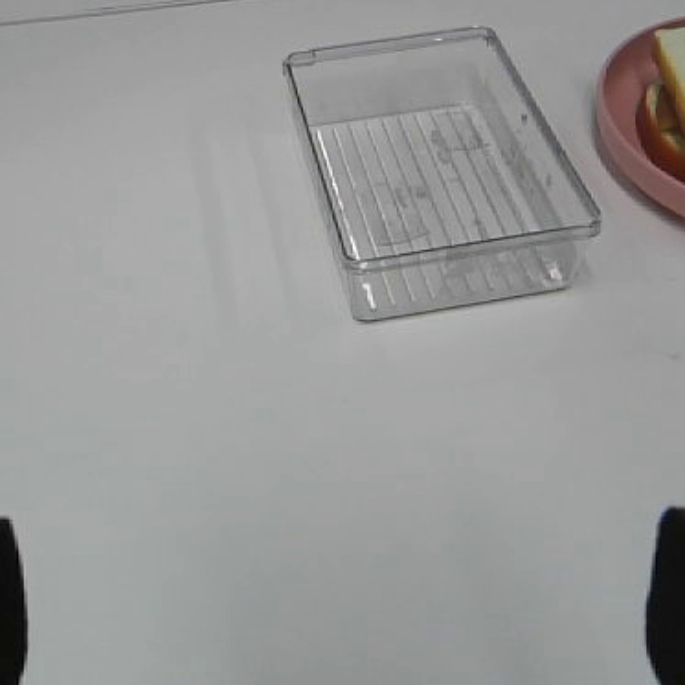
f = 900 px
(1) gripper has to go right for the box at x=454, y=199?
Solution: yes
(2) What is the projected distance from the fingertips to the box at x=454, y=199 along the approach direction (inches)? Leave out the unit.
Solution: 16.9
